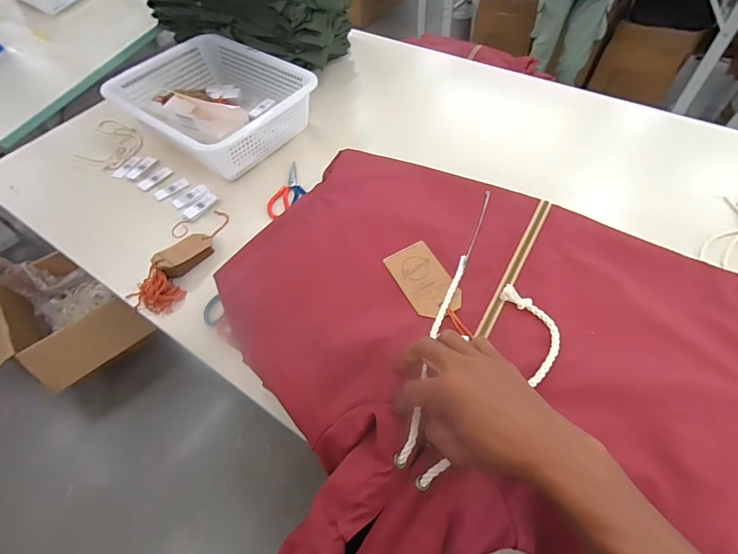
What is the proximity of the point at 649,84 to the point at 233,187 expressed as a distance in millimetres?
2353

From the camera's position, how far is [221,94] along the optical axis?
1057 millimetres

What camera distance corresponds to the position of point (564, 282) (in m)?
0.419

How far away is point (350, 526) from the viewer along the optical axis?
1.056ft

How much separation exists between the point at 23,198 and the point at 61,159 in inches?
5.87

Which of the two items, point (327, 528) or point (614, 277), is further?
point (614, 277)

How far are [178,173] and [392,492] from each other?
0.883m

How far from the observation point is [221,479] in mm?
1210

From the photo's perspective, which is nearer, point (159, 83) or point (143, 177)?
point (143, 177)

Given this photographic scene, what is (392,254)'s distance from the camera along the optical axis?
0.456 metres

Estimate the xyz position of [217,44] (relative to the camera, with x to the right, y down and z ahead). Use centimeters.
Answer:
(-43.5, -66.6, 105.9)

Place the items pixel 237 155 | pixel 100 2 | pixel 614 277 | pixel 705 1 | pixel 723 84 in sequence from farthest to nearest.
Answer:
pixel 723 84, pixel 705 1, pixel 100 2, pixel 237 155, pixel 614 277

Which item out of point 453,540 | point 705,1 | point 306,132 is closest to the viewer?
point 453,540

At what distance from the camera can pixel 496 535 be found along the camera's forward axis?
0.338 m

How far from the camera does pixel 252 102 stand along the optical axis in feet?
3.552

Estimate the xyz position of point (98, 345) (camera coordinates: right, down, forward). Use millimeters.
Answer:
(-1010, 256, 1387)

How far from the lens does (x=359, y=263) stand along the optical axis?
0.446 metres

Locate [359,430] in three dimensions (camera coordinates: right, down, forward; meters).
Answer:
(-0.009, 0.148, 0.357)

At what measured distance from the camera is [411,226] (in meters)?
0.478

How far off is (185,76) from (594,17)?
6.097 feet

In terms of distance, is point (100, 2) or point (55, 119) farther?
point (100, 2)

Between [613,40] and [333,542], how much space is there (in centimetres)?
258.0

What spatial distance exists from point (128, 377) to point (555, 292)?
1556 millimetres
